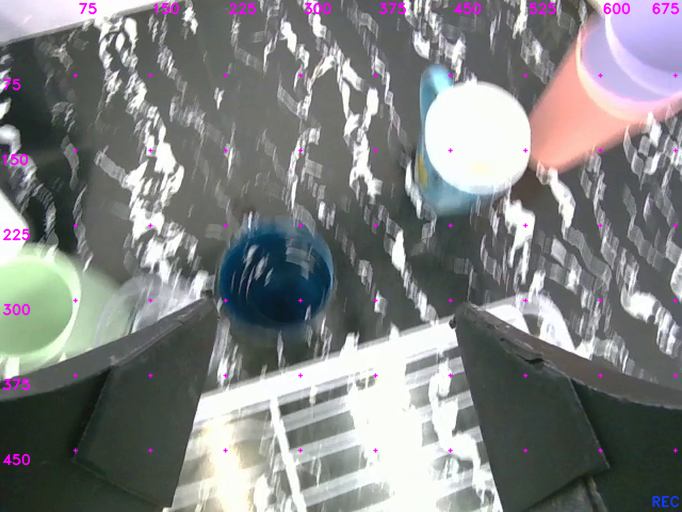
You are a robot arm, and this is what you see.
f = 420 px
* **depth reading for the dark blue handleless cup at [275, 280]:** 38.8 cm
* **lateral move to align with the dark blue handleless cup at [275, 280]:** 6.2 cm left
